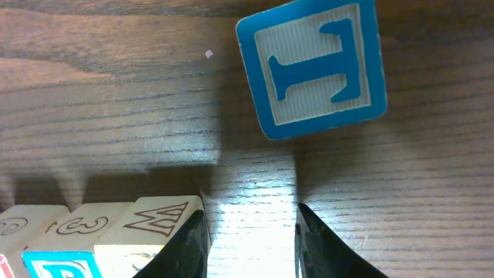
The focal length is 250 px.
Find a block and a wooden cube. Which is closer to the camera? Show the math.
Block: at (309, 39), depth: about 5.6 cm
Wooden cube: at (26, 221), depth: about 10.9 cm
Depths: 5.6 < 10.9
Answer: block
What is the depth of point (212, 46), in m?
0.09
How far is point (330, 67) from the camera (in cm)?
5.7
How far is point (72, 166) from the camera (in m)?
0.11
